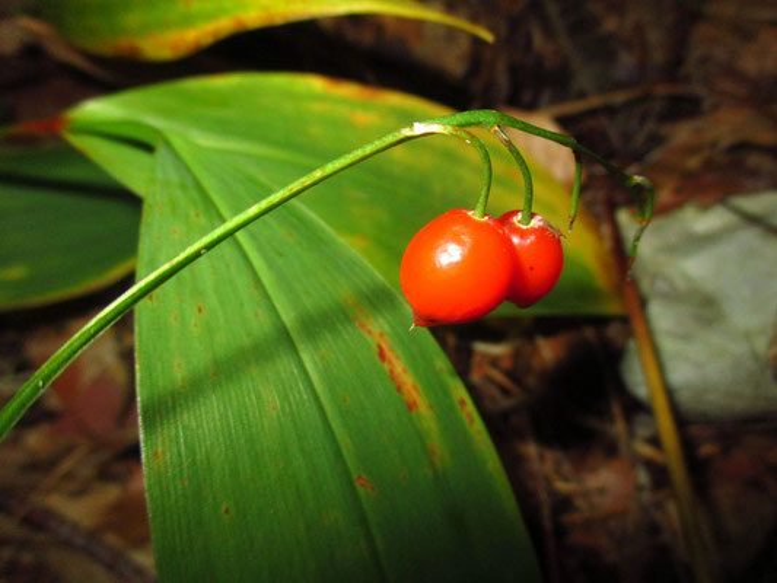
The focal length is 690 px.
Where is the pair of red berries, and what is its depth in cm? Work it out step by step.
Pixel: (478, 265)
Endpoints: (401, 283), (560, 247)
Apparent size = √((560 − 401)² + (283 − 247)²) = 163 px
Real size ≈ 1.3 cm
Depth = focal length × real size ÷ apparent size = 690 × 1.3 ÷ 163 = 5.5 cm
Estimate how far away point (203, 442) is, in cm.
6.4
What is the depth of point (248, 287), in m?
0.074
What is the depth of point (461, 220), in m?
0.053
